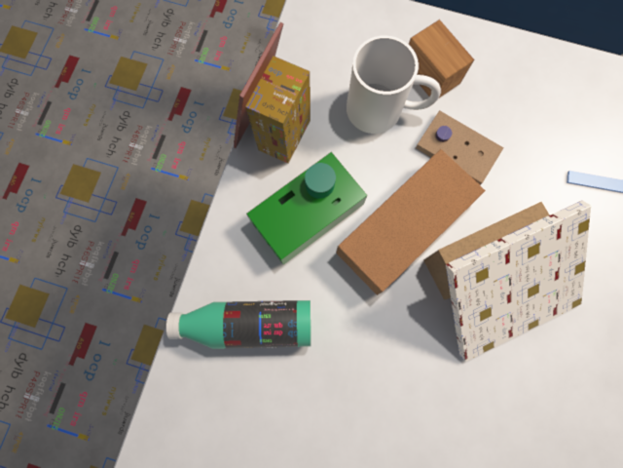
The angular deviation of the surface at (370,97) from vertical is 0°.
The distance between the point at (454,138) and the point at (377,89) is 12.2 cm.
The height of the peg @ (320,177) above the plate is 2.6 cm.
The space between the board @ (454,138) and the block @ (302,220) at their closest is 10.2 cm.
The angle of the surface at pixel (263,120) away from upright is 1°.
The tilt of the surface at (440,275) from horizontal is 90°.
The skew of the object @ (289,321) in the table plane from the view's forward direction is 89°.
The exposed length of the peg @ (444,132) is 0.8 cm.
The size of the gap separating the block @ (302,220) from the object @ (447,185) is 2.0 cm.
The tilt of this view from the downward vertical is 12°.
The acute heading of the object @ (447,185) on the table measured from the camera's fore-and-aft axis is 47°.
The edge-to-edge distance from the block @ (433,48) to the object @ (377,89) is 2.0 cm.
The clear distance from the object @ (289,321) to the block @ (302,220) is 4.5 cm.
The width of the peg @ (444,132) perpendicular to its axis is 1.9 cm.
